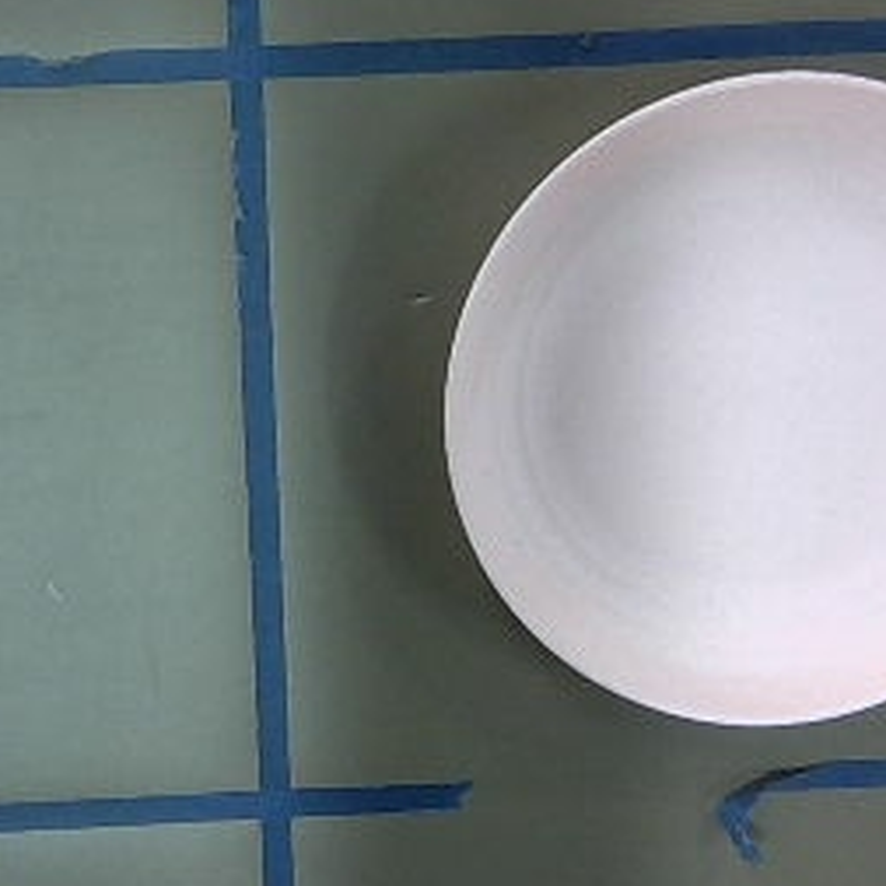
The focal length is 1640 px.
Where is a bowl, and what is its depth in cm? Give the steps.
Position in the image: (782, 369)
Edges: (777, 75), (777, 723)
Apparent size = 723 - 75 = 648 px
Actual size ~ 19.7 cm
Distance = focal length * actual size / apparent size = 1640 * 19.7 / 648 = 49.9 cm
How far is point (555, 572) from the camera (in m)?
0.500
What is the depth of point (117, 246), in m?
0.490
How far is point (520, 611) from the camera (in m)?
0.489
